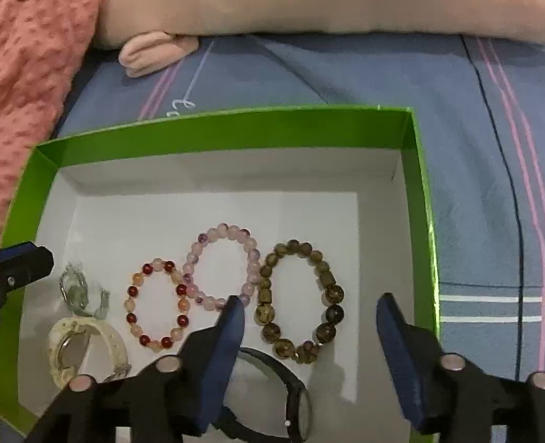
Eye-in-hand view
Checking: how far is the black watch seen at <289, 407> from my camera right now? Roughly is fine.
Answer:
I'd estimate 0.14 metres.
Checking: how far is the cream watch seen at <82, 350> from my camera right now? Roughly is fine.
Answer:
I'd estimate 0.20 metres.
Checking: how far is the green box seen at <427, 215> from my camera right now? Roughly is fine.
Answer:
I'd estimate 0.12 metres.
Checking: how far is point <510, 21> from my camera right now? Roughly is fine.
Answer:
I'd estimate 0.19 metres.
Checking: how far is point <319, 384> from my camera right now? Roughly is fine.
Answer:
I'd estimate 0.17 metres.
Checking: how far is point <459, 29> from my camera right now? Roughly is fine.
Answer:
I'd estimate 0.24 metres.
